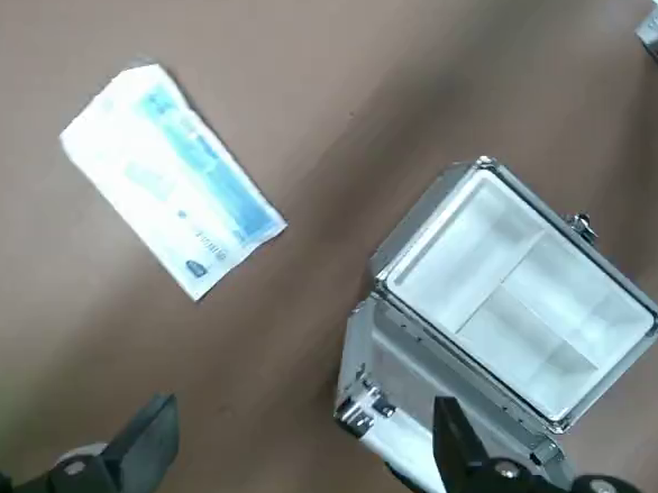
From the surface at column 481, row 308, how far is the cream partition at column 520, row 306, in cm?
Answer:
Around 4.1 centimeters, point to point.
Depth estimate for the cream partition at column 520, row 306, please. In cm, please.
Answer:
Approximately 44.9 centimeters.
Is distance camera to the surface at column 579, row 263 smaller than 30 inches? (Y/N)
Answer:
Y
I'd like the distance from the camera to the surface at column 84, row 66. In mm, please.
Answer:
496 millimeters, roughly.
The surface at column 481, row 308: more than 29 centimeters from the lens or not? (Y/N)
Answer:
Y
